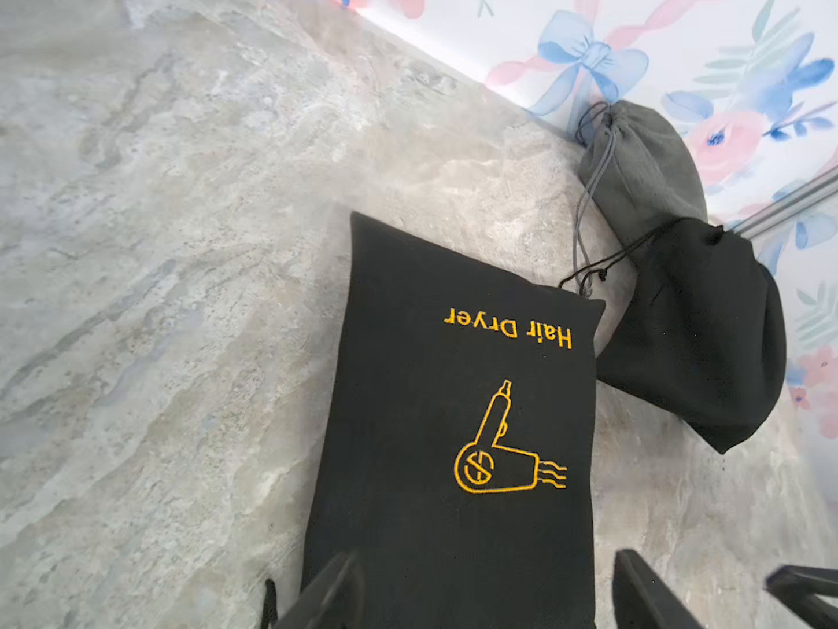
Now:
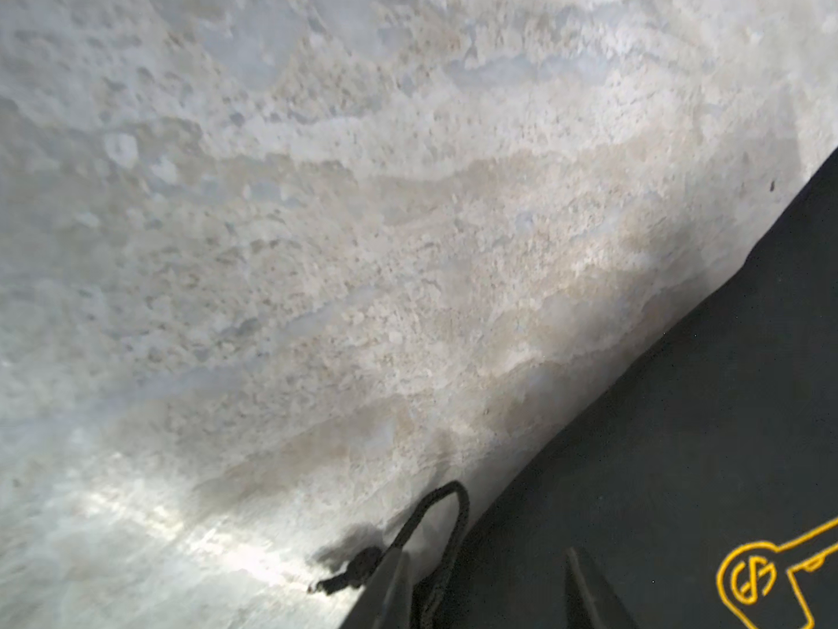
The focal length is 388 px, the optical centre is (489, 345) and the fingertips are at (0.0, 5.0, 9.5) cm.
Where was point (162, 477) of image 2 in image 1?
out of view
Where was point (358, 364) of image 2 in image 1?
[157, 577]
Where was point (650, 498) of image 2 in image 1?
[383, 485]
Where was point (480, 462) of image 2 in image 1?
[291, 554]
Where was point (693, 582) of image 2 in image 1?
[447, 503]
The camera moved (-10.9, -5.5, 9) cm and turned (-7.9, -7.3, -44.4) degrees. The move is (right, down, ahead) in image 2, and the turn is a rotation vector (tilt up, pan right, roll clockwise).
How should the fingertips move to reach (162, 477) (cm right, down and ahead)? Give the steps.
Same point in image 1: out of view, so can't triangulate
Depth by eye ~ 9.4 cm
Right of the camera ~ -7.9 cm
Down from the camera ~ 3.0 cm
From the fingertips = (right, down, depth) - fingertips = (-7.9, 3.0, 9.4) - (0.0, 5.0, 9.5) = (-7.9, -2.0, -0.1) cm
Between the fingers? no
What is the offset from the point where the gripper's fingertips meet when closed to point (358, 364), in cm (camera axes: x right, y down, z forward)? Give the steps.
Same point in image 1: (157, 577)
Lens distortion: small, but non-square pixels can throw off triangulation
Depth by eye ~ 11.1 cm
Right of the camera = (x - centre x) * depth / focal length = (358 - 489) * 11.1 / 388 = -3.7 cm
Down from the camera = (y - centre y) * depth / focal length = (364 - 345) * 11.1 / 388 = 0.5 cm
From the fingertips = (right, down, depth) - fingertips = (-3.7, 0.5, 11.1) - (0.0, 5.0, 9.5) = (-3.7, -4.5, 1.6) cm
Between the fingers? no
